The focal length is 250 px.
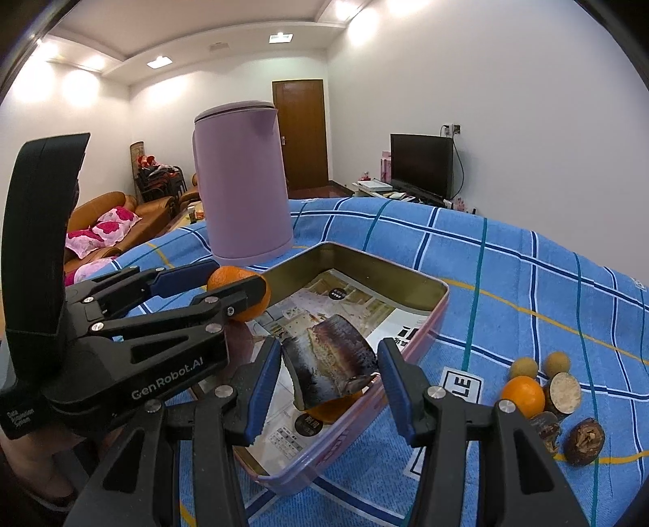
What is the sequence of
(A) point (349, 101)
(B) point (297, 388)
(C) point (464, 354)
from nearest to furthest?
(B) point (297, 388) < (C) point (464, 354) < (A) point (349, 101)

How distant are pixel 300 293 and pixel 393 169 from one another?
2127 mm

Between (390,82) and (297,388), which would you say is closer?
(297,388)

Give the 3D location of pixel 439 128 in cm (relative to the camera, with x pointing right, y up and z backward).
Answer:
(85.4, 114.8, -150.0)

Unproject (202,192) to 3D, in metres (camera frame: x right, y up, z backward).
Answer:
(-0.180, 0.125, -0.311)

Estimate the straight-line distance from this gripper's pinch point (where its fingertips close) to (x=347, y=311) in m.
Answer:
0.118

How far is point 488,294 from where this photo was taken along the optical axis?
23.5 cm

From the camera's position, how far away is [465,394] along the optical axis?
0.152m

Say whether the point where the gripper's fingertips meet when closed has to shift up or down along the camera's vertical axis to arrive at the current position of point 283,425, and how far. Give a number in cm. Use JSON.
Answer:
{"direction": "down", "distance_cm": 6.3}

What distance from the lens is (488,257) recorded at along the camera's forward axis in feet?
0.872

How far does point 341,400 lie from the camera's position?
0.130 m

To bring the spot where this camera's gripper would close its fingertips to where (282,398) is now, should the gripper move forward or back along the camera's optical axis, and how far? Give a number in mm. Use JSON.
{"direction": "forward", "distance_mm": 36}

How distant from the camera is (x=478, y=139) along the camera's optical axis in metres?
1.199

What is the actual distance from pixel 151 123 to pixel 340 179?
3.521 metres

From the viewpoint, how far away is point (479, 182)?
1.317m

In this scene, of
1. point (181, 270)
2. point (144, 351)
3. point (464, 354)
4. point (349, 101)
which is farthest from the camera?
point (349, 101)

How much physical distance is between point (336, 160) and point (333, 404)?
420.0cm

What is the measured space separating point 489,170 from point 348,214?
1407 mm

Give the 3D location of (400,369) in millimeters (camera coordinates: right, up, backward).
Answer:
(29, -36, -91)

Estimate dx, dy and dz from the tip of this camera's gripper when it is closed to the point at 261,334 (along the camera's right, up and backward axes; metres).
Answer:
(-0.062, -0.014, -0.088)

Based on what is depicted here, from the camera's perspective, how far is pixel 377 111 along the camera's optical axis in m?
2.239

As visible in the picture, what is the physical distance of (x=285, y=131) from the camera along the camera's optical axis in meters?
3.629

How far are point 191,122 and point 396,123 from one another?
10.845 feet

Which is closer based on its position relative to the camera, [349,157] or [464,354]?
[464,354]

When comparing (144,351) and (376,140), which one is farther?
(376,140)

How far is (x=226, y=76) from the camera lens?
9.385ft

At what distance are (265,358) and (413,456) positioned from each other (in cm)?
11.3
